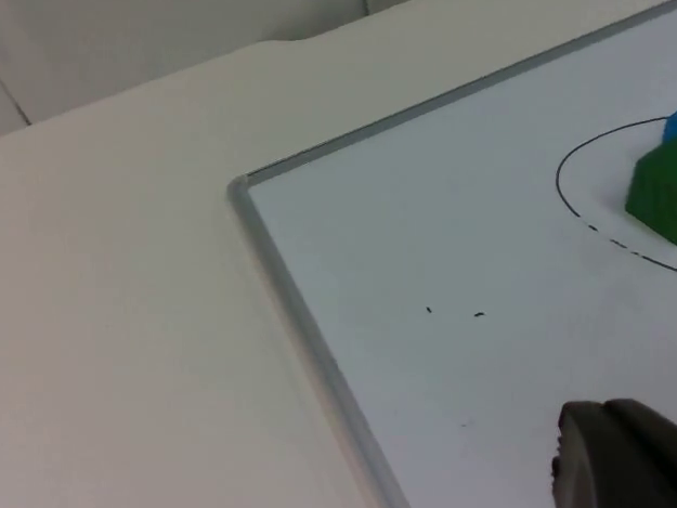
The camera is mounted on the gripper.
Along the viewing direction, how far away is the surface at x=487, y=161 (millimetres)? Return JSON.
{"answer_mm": 552}

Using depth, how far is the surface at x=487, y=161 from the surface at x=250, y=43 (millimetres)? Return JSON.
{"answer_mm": 330}

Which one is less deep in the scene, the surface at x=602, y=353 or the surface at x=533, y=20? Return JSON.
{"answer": "surface at x=602, y=353"}

